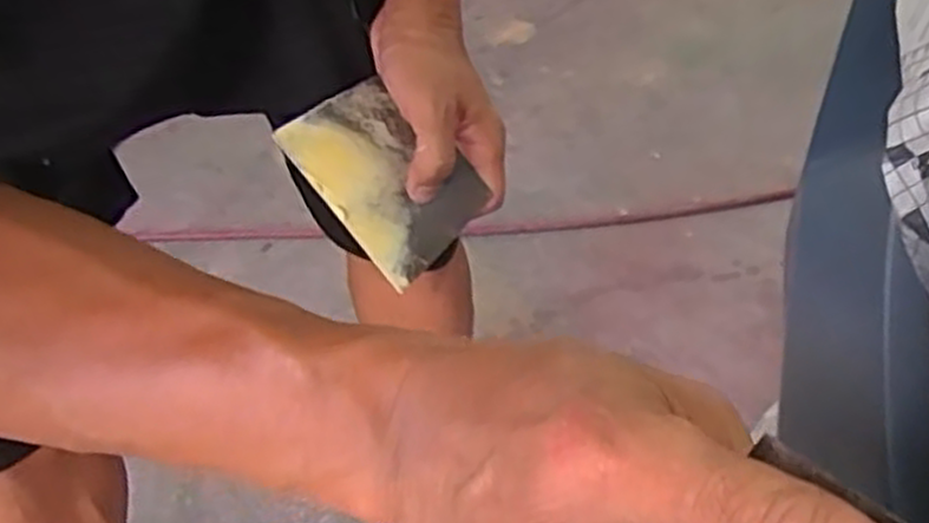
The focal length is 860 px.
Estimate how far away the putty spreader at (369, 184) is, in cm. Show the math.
Edges: (320, 104), (443, 254)
True size ≈ 12.2 cm
Size in pixels = √((443 - 320)² + (254 - 104)²) = 194 px
Distance = focal length · true size / size in pixels = 860 · 12.2 / 194 = 54.1 cm
